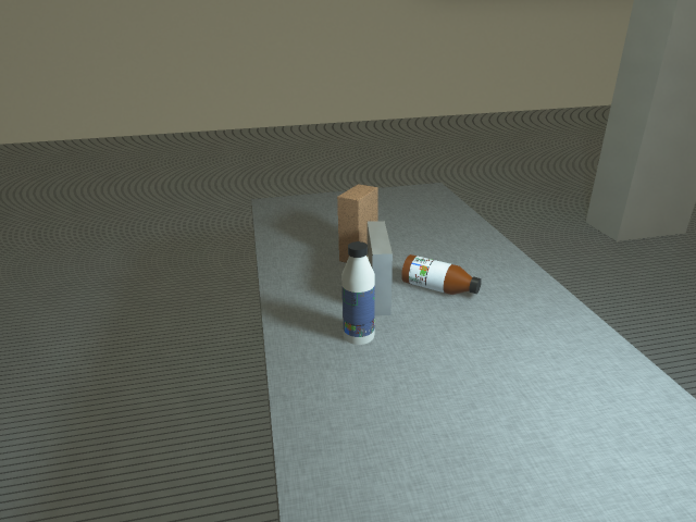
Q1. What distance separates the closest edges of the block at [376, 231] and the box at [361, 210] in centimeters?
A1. approximately 5.0 centimeters

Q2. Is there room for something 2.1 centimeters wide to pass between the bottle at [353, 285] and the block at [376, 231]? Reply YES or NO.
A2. YES

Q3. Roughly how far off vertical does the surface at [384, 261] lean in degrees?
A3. approximately 0 degrees

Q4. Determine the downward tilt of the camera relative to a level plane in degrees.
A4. approximately 27 degrees

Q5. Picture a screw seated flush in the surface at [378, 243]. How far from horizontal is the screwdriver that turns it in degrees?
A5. approximately 90 degrees

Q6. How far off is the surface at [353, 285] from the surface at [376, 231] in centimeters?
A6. approximately 18.4 centimeters

